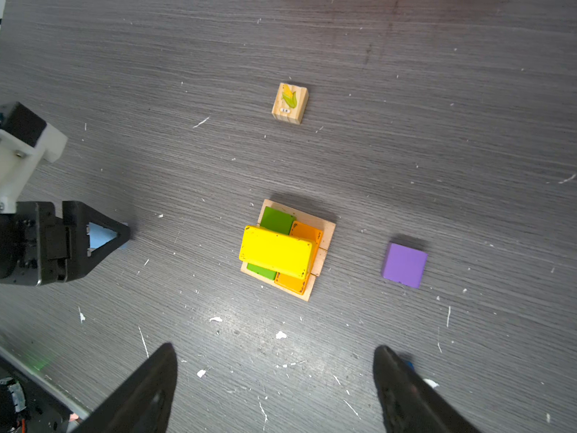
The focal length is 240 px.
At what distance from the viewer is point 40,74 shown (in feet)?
1.158

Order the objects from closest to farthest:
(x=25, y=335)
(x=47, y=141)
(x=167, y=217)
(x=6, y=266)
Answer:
(x=6, y=266) → (x=47, y=141) → (x=167, y=217) → (x=25, y=335)

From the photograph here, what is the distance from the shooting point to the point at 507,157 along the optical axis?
0.707 feet

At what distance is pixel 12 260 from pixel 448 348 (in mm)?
377

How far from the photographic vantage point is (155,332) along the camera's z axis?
0.933 feet

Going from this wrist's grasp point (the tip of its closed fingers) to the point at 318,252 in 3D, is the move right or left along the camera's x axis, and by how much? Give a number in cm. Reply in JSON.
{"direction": "right", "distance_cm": 3.4}

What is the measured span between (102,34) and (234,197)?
302mm

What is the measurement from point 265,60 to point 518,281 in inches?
12.12

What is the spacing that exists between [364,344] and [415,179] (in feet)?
0.497

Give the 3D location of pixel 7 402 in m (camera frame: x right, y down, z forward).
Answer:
(-0.386, 0.238, 0.305)

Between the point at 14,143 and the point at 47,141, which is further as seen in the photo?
the point at 47,141

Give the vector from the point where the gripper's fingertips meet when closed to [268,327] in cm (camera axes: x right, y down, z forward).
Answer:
(-1.6, 5.8, 16.0)

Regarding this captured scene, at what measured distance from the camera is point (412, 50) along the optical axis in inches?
9.33

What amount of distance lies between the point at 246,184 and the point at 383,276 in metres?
0.162

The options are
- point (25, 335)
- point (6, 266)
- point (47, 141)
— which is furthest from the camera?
point (25, 335)

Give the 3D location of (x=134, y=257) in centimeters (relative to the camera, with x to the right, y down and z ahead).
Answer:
(-19.6, 4.9, 29.7)

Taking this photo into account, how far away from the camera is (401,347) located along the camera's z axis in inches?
8.85

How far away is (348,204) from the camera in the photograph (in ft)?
0.795

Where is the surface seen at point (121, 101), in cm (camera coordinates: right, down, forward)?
(-22.4, -14.5, 31.3)

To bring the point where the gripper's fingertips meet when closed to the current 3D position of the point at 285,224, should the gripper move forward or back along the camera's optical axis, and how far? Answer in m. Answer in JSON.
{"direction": "forward", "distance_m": 0.132}

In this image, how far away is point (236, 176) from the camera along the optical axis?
271 millimetres

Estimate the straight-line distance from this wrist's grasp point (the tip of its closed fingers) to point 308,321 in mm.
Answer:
160

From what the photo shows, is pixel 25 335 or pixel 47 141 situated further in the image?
pixel 25 335

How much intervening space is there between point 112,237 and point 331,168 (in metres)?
0.256

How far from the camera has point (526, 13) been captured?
219mm

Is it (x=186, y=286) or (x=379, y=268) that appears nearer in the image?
(x=379, y=268)

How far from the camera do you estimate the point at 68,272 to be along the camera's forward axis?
20.4 centimetres
